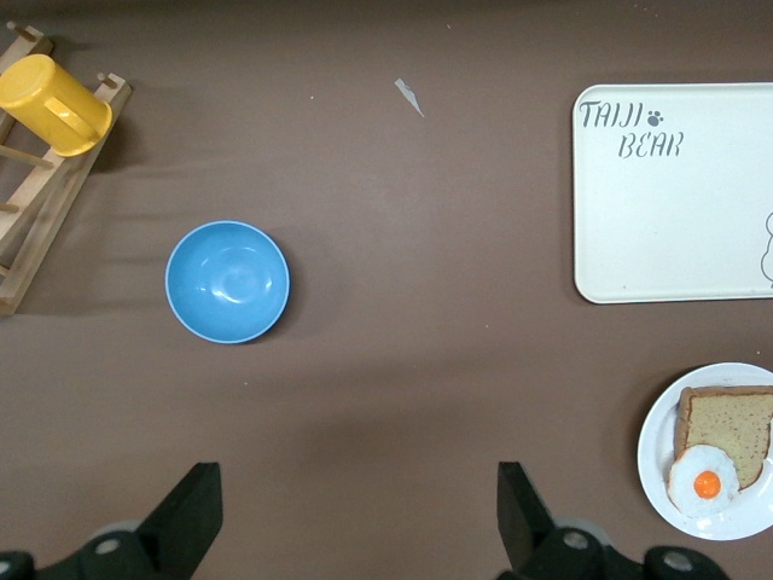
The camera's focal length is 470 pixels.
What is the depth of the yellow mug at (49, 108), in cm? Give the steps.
Actual span ≈ 6.8 cm
Edges: (31, 131), (74, 78)
Apparent span = √((74 - 31)² + (131 - 78)²) = 68 px
Distance from the camera = focal length × actual span / apparent span = 470 × 6.8 / 68 = 47.0 cm
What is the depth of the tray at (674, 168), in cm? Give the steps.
Actual span ≈ 26.3 cm
Edges: (672, 85), (674, 300)
Apparent span = √((674 - 672)² + (300 - 85)²) = 215 px
Distance from the camera = focal length × actual span / apparent span = 470 × 26.3 / 215 = 57.5 cm
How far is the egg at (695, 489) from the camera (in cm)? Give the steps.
Actual span ≈ 8.5 cm
Edges: (678, 507), (728, 457)
Apparent span = √((728 - 678)² + (507 - 457)²) = 71 px
Distance from the camera = focal length × actual span / apparent span = 470 × 8.5 / 71 = 56.3 cm
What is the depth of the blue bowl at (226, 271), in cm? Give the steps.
Actual span ≈ 13.3 cm
Edges: (166, 282), (289, 282)
Apparent span = 289 - 166 = 123 px
Distance from the camera = focal length × actual span / apparent span = 470 × 13.3 / 123 = 50.8 cm
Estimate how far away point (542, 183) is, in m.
0.568
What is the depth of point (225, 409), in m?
0.565
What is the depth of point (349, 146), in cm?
55.6
